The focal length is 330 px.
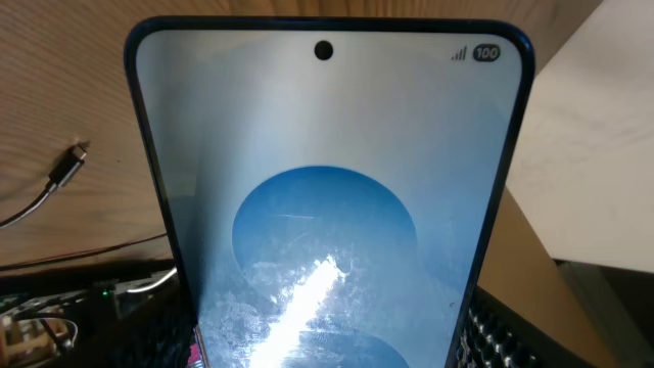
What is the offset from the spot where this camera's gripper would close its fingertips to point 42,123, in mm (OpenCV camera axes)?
(-159, -68, 87)

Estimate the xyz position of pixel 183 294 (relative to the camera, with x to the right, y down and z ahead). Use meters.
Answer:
(-0.038, 0.029, 0.086)

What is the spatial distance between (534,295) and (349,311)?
3.074 ft

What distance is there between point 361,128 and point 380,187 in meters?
0.014

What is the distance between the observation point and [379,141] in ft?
0.224

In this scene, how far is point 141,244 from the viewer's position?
0.467m

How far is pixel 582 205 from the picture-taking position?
1.992 feet

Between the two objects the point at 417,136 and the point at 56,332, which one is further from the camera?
the point at 56,332

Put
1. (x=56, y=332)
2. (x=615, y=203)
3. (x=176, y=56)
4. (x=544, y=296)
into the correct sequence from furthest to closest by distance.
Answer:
(x=544, y=296) → (x=615, y=203) → (x=56, y=332) → (x=176, y=56)

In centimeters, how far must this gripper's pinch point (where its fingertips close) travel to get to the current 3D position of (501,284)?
90.7

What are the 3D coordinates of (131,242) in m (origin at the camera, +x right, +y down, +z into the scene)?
(-0.263, 0.077, 0.437)

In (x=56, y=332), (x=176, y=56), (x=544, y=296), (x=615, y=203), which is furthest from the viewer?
(x=544, y=296)

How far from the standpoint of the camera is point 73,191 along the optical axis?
0.262 meters

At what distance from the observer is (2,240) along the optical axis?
0.284 metres

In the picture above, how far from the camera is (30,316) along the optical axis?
0.414 m

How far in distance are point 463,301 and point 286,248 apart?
4.7 centimetres

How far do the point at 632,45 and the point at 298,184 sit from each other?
48.2 cm

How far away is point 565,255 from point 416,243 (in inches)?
34.82

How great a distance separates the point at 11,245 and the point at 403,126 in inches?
15.39

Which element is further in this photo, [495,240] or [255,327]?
[495,240]

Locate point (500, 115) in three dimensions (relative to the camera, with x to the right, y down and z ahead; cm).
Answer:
(3.3, -1.4, 6.5)

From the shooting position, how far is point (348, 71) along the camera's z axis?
0.206 ft

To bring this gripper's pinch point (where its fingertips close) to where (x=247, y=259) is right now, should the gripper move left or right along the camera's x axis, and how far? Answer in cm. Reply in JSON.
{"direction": "left", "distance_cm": 1.9}

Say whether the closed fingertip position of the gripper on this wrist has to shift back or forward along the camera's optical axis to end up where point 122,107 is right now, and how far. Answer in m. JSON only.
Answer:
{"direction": "forward", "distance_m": 0.104}

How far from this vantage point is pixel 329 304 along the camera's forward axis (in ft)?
0.283

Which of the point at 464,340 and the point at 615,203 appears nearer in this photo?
the point at 464,340

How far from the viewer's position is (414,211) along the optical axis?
0.074 meters
